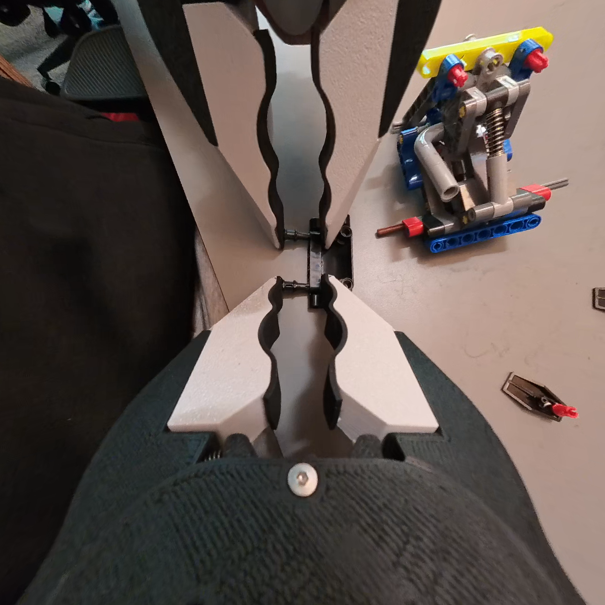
Prompt: Not the pixel distance, the real one: how far is the surface at (x=227, y=395) from the faceted dark panel at (x=530, y=396), in centimeters? No need to be exact.
Response: approx 16 centimeters

Prompt: I wonder if the surface at (x=59, y=486) is further away from the camera than the surface at (x=98, y=159).
Response: no

Prompt: From this vantage point, how far off is the faceted dark panel at (x=530, y=396), in centimeters? No need to be exact.
Response: That's 13 centimeters.

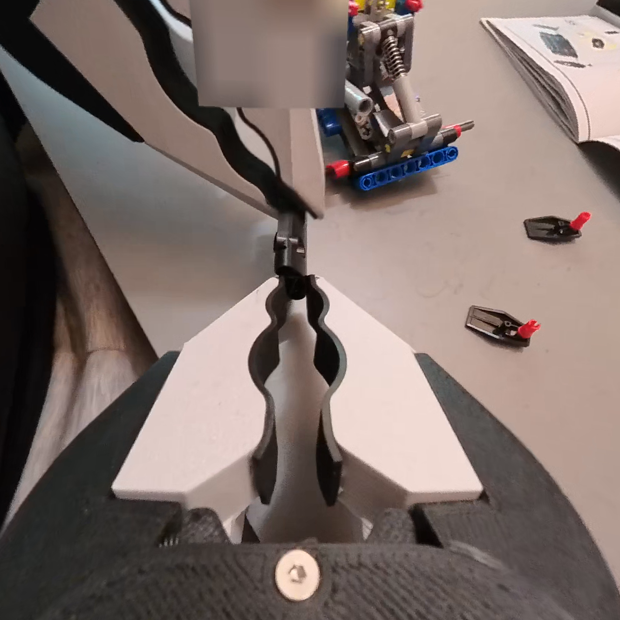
Prompt: Not the pixel distance, the real one: how far is the model at (x=387, y=93) from the surface at (x=111, y=155), in centimeters? No need to be exact.
Response: approx 14 centimeters

Prompt: I wonder if the grey table at (x=406, y=277) is further away from the camera than the booklet at (x=605, y=84).
Response: no

Prompt: From this vantage point, how far off is the model at (x=387, y=93), in centimeters? No need to be exact.
Response: That's 19 centimeters.

